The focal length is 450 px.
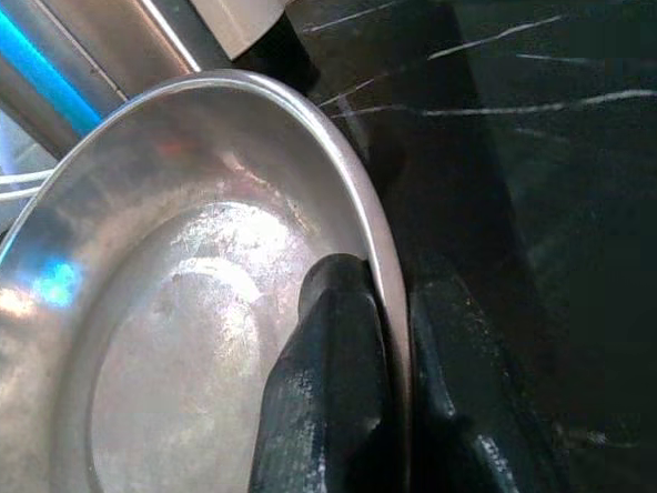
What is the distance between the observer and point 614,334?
114mm

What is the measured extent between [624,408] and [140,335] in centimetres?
15.7

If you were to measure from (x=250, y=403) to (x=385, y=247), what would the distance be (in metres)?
0.07

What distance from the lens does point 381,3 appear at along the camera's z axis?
342mm

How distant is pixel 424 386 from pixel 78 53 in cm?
21.3

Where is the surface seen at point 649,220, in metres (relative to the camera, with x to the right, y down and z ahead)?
(0.093, -0.008, 0.128)

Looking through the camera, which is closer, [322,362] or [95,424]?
[322,362]

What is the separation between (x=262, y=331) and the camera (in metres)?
0.13

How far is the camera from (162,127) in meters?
0.16

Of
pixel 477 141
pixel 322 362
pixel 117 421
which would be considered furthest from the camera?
pixel 477 141

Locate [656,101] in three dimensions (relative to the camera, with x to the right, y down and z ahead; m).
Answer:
(0.113, -0.050, 0.153)

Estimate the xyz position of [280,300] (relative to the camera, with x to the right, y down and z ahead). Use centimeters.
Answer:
(-1.5, 1.6, 13.2)

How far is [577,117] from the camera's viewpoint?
0.17 m

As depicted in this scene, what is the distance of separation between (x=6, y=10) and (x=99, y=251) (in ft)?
0.36

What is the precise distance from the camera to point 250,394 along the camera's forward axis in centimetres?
12.4

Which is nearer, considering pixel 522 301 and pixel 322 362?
pixel 322 362

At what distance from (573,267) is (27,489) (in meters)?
0.20

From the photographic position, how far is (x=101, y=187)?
0.602ft

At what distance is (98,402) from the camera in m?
0.17

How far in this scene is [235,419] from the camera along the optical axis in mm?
124

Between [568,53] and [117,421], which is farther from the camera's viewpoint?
[568,53]

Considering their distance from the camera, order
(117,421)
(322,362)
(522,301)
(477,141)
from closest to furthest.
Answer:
(322,362) < (522,301) < (117,421) < (477,141)

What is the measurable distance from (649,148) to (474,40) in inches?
4.92
